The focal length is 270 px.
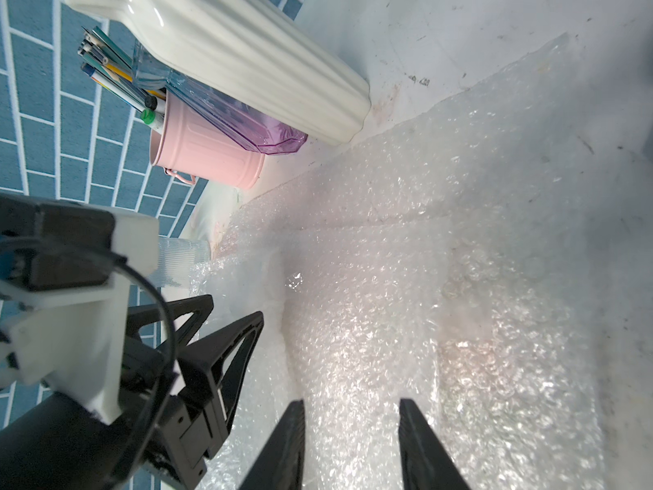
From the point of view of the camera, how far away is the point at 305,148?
0.31 m

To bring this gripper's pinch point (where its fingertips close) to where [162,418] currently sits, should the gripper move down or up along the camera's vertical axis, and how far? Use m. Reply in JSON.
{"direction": "down", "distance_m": 0.030}

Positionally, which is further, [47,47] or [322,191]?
[47,47]

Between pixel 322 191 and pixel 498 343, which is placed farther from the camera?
pixel 322 191

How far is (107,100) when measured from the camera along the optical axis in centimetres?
43.7

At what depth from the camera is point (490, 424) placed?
13.8cm

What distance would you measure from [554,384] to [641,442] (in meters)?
0.03

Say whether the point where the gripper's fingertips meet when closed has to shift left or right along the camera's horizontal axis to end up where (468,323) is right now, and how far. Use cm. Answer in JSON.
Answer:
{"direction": "right", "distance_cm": 7.7}

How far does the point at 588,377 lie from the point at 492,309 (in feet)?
0.15

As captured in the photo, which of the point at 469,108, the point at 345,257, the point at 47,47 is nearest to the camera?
the point at 469,108

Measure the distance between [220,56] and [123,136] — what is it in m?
0.43

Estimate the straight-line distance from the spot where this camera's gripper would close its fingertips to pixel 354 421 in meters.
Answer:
0.14

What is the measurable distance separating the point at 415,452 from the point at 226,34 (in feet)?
0.67

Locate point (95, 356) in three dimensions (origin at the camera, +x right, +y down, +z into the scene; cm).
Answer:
(-10.0, 4.5, 12.5)

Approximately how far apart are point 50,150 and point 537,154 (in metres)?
0.67

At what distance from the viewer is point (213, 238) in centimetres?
51.2

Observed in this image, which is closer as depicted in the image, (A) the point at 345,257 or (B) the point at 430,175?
(B) the point at 430,175

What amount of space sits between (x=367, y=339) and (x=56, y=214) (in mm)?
183

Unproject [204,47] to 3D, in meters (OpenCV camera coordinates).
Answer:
(-0.069, -0.105, 0.166)

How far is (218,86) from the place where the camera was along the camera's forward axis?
191 mm

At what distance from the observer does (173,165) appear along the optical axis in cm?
34.8

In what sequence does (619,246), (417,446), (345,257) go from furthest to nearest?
(345,257), (619,246), (417,446)

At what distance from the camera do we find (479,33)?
0.561ft

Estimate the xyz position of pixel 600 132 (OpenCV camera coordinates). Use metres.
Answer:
(0.126, -0.048, 0.120)

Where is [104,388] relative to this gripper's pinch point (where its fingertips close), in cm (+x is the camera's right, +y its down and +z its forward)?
(-10.2, 0.4, 2.9)

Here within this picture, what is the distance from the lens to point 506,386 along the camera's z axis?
0.14 meters

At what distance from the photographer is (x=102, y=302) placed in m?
0.13
